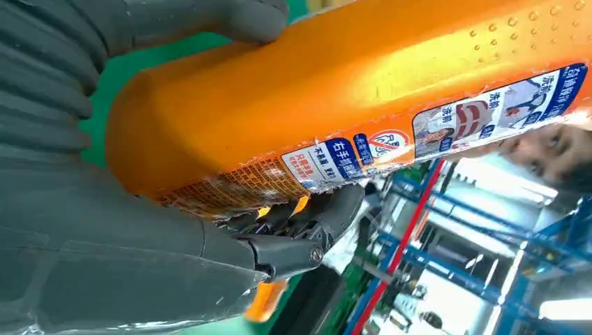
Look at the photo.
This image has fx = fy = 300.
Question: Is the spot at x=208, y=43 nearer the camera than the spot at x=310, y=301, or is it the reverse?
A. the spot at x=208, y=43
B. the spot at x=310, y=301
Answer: A

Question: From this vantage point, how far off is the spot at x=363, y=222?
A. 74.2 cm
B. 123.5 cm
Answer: B

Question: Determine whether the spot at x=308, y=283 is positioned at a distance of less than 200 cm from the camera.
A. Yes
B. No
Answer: A

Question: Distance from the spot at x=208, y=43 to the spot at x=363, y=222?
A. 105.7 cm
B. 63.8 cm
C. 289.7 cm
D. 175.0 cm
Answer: A

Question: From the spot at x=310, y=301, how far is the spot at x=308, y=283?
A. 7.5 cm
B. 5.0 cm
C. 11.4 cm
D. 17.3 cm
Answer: B

